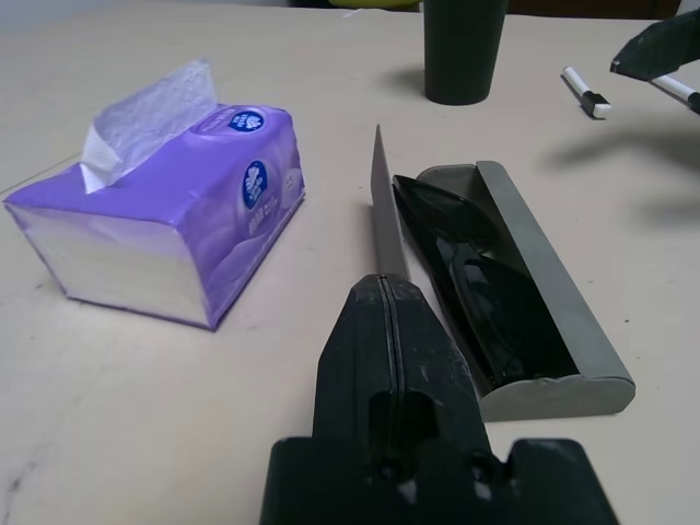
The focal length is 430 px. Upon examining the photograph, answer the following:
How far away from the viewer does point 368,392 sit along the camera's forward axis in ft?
0.250

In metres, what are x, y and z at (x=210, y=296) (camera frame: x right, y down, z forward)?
(-0.065, 0.017, 0.196)

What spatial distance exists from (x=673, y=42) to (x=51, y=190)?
32.1 centimetres

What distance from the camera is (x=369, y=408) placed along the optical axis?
0.242ft

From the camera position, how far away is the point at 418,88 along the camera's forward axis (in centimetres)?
43.7

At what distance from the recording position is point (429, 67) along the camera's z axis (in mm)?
391

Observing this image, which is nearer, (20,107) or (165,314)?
(165,314)

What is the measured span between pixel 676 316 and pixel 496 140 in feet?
0.625

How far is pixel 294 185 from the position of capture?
26.6cm

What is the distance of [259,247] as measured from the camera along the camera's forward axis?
0.762ft

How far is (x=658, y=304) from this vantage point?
0.200 metres

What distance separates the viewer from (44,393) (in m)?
0.187

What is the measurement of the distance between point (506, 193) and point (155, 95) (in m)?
0.189

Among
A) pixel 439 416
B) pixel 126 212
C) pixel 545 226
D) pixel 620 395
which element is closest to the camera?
pixel 439 416

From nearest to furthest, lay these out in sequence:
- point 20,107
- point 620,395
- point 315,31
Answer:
point 620,395 → point 20,107 → point 315,31

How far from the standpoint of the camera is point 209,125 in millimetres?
233

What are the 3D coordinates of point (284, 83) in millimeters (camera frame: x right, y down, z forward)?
(-75, -196, 477)

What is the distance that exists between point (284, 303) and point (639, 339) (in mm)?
163

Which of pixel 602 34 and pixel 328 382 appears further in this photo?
pixel 602 34

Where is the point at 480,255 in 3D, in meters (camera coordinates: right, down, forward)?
(0.060, -0.002, 0.202)

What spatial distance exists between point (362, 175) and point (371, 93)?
0.165 meters

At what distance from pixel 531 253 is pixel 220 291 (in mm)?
144

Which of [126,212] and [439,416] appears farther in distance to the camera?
[126,212]
